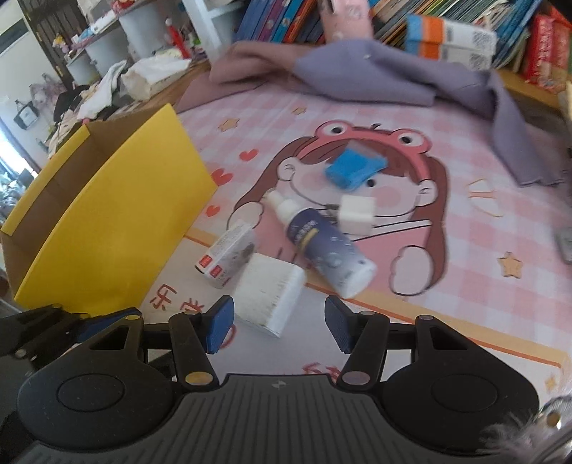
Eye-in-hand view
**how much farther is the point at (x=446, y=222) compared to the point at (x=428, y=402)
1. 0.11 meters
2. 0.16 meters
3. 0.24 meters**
2

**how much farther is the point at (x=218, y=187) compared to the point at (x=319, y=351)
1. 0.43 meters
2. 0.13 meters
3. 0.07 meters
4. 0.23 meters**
2

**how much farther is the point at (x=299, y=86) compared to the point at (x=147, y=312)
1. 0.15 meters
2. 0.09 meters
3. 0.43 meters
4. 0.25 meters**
1

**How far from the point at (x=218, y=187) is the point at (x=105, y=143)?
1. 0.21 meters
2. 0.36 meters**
1

